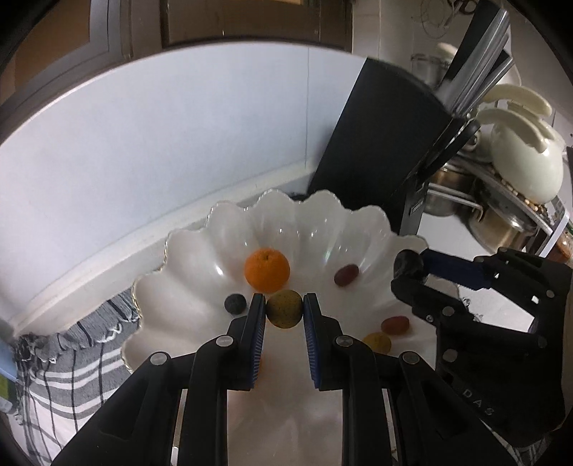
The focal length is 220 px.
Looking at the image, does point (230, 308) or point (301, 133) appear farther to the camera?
point (301, 133)

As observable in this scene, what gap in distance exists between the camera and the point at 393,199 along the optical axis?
21.7cm

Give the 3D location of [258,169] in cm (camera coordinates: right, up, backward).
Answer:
(-3.5, 10.4, -29.5)

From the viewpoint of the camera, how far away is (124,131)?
153mm

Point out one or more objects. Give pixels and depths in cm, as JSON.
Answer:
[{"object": "glossy white bowl", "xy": [230, 228], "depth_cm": 23.7}]

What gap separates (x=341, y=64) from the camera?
0.252 metres

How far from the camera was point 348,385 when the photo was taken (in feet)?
0.187

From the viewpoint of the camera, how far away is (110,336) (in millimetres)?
182

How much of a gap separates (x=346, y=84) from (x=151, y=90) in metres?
0.293

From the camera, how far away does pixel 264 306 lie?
11.5 centimetres

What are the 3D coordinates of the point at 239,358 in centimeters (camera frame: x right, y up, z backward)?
(-1.6, -4.1, -7.0)

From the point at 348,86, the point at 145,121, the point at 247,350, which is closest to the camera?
the point at 247,350

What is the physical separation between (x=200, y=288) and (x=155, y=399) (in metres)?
0.175

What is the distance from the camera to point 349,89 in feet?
0.963

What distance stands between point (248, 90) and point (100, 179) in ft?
0.633

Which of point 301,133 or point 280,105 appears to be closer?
point 280,105

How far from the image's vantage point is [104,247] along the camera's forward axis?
0.668ft
